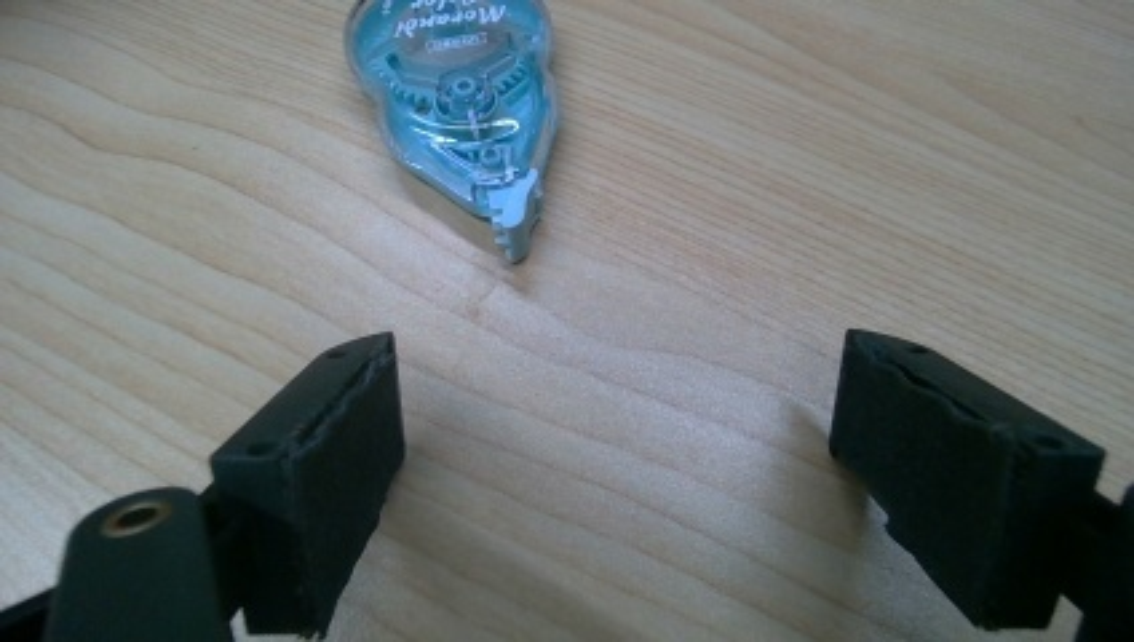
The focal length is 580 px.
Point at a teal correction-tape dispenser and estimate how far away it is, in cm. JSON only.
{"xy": [450, 57], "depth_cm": 14.0}
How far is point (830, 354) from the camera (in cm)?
11.3
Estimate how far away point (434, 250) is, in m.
0.125
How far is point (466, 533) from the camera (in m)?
0.097
